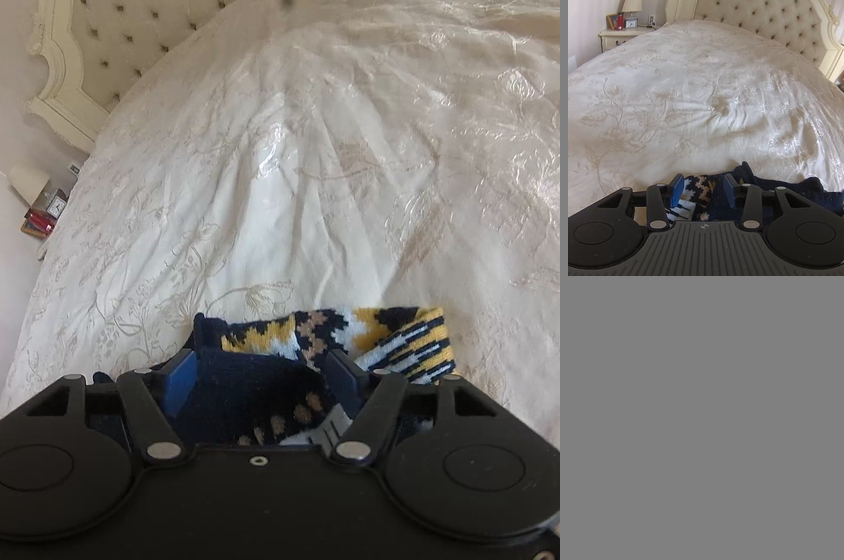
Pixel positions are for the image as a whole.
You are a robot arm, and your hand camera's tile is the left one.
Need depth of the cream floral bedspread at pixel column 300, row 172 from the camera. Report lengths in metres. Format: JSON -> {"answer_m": 0.291}
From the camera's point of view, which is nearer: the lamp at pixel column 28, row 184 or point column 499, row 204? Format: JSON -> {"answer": "point column 499, row 204"}
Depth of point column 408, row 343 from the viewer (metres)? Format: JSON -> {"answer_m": 0.155}
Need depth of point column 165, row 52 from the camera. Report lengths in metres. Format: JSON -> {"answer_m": 1.043}
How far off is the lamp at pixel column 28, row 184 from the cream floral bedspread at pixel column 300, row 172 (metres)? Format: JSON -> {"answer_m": 1.748}
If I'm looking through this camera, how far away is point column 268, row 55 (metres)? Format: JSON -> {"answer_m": 0.555}
